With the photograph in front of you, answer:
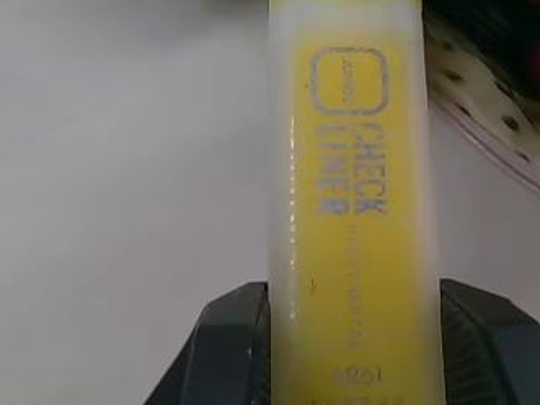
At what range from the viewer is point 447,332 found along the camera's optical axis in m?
0.084

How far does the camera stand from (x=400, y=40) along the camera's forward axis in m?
0.101

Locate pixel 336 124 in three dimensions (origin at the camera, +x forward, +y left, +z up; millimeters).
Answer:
(96, -10, 11)

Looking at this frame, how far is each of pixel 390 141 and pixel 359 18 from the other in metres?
0.021

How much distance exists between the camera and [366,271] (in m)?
0.088

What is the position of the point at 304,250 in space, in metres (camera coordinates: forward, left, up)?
(0.090, -0.005, -0.007)

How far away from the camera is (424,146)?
9.6cm

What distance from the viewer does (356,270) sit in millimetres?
88

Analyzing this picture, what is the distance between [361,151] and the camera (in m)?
0.095

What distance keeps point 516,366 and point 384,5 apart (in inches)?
2.37

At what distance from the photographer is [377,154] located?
94mm

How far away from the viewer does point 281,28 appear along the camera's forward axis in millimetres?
103

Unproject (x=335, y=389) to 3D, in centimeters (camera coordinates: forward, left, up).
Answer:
(8.3, -0.9, -2.5)

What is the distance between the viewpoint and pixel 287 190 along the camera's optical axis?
94 millimetres

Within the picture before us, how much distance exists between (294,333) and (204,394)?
2.3cm

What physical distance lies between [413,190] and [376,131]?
0.010 m

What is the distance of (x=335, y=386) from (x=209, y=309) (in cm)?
1.9
